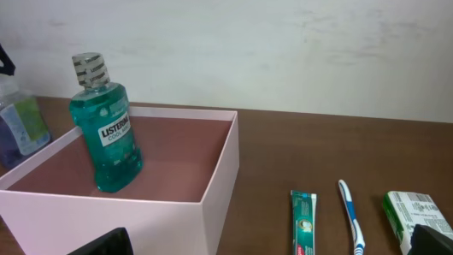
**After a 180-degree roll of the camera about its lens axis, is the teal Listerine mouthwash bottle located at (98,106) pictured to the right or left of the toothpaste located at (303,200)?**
right

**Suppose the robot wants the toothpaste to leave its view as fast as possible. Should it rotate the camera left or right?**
left

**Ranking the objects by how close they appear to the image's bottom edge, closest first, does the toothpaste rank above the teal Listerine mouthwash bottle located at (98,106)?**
yes

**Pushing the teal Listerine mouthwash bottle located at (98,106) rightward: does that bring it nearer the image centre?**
yes

